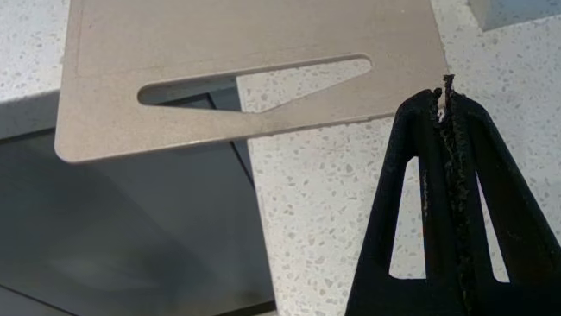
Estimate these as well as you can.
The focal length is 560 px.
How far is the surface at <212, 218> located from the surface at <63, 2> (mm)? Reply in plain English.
Around 305 millimetres.
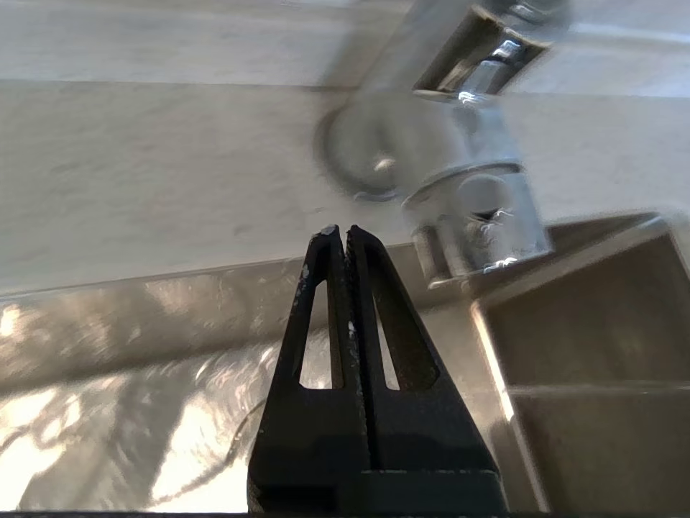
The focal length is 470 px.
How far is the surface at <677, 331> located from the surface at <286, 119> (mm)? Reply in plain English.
Around 337 millimetres.
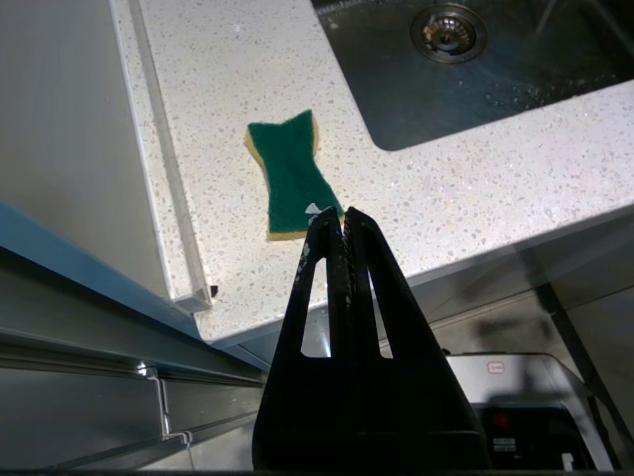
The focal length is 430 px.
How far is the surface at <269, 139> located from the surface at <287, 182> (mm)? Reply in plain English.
Around 41 millimetres.
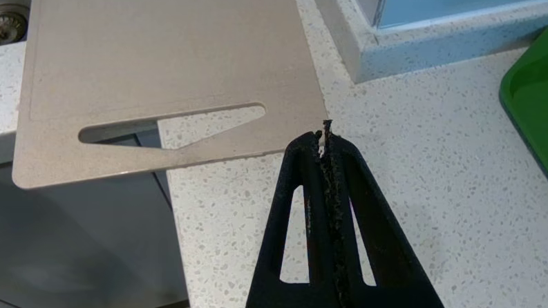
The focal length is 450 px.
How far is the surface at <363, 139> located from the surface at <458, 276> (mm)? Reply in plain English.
Around 122 millimetres.
